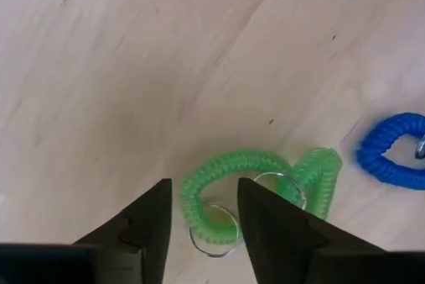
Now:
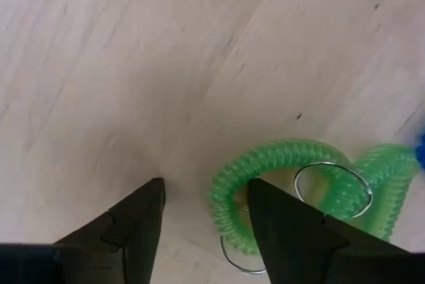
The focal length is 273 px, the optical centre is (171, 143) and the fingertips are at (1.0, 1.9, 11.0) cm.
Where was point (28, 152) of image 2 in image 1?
[36, 147]
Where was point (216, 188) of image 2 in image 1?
[186, 188]
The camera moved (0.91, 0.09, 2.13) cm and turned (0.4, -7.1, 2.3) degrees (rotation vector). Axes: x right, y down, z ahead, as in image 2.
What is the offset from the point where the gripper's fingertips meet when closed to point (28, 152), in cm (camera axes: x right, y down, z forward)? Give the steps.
Same point in image 1: (36, 147)
Lens distortion: small
With the camera's turn undone = (36, 147) rotated by (-0.4, 7.1, -2.3) degrees = (76, 153)
Shift in x = 76 - 28 = 48 px
Pixels from centre = 76 - 171 = -95 px
Depth = (focal length × move right - pixels from centre × move ahead) / shift = (273 × 0.91 - (-95) × 2.13) / 48 = (248.43 - (-202.35)) / 48 = 450.78 / 48 = 9.4 cm
Right of the camera = (x - centre x) × depth / focal length = (28 - 171) × 9.4 / 273 = -4.9 cm
Down from the camera = (y - centre y) × depth / focal length = (152 - 143) × 9.4 / 273 = 0.3 cm
From the fingertips = (right, down, depth) - fingertips = (-4.9, 0.3, 9.4) - (1.0, 1.9, 11.0) = (-5.9, -1.6, -1.6) cm
Between the fingers? no
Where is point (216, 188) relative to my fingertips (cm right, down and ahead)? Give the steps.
Same point in image 1: (186, 188)
Lens distortion: small
With the camera's turn undone = (186, 188) rotated by (-0.4, 7.1, -2.3) degrees = (222, 189)
Shift in x = 222 - 216 = 6 px, too small to triangulate
Depth by eye ≈ 9.6 cm
Right of the camera = (x - centre x) × depth / focal length = (216 - 171) × 9.6 / 273 = 1.6 cm
Down from the camera = (y - centre y) × depth / focal length = (188 - 143) × 9.6 / 273 = 1.6 cm
From the fingertips = (right, down, depth) - fingertips = (1.6, 1.6, 9.6) - (1.0, 1.9, 11.0) = (0.6, -0.3, -1.4) cm
Between the fingers? yes
